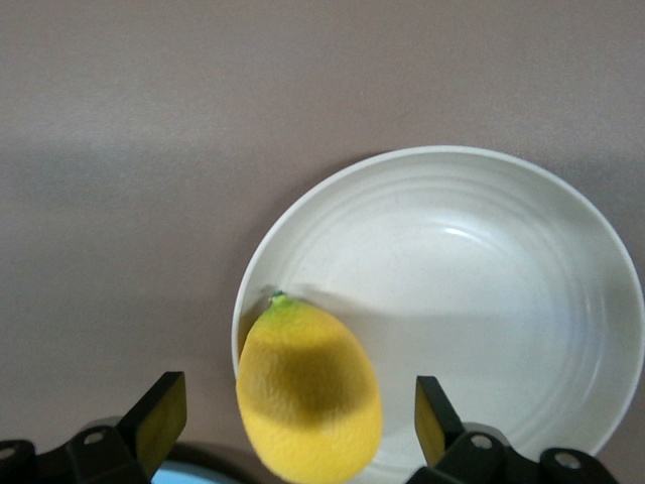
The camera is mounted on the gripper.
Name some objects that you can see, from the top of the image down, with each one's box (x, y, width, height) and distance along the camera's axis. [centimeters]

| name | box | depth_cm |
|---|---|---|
| white plate | [232, 146, 413, 338] | 19.7 |
| yellow lemon | [236, 292, 147, 192] | 15.8 |

